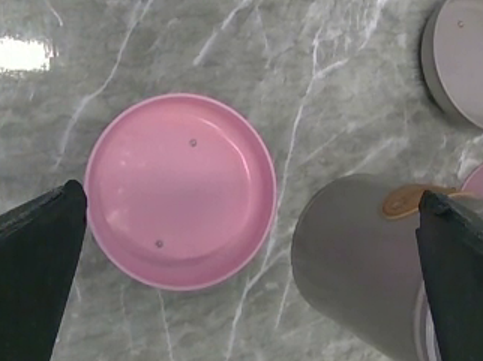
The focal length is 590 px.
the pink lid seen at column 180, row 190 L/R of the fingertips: left
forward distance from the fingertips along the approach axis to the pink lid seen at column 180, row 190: 117 millimetres
